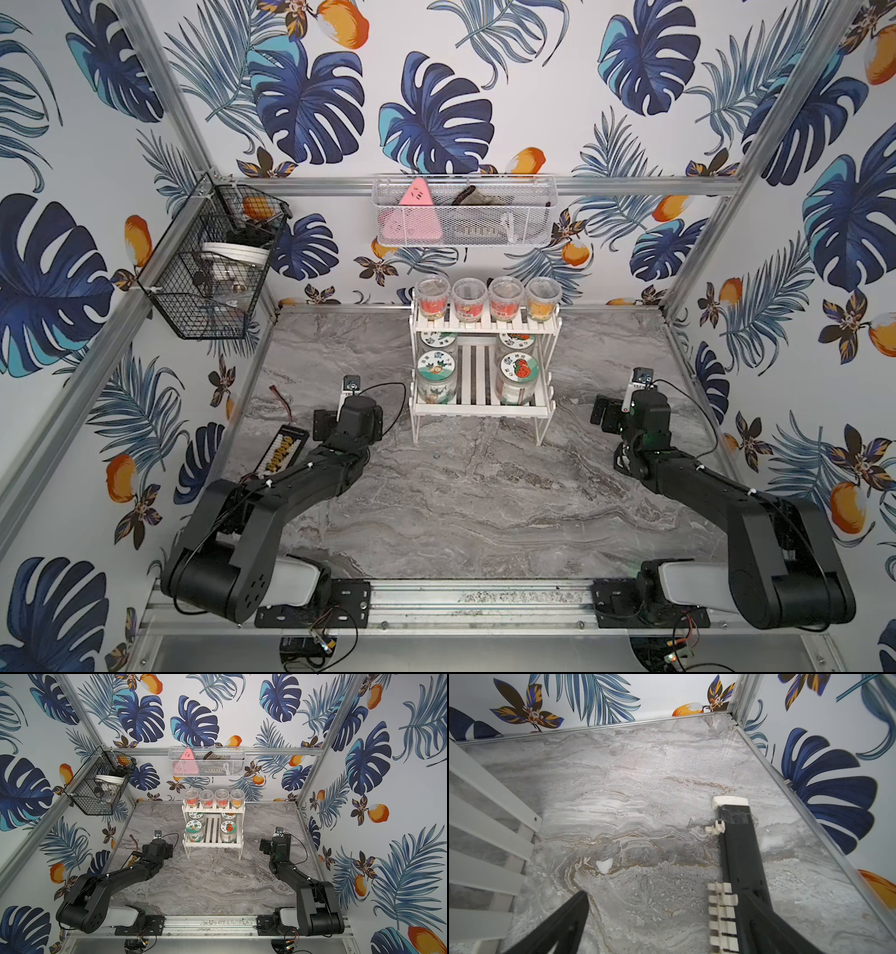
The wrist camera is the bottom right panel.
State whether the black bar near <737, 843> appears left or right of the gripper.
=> Hmm, right.
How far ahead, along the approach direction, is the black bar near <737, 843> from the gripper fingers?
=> Roughly 9.8cm.
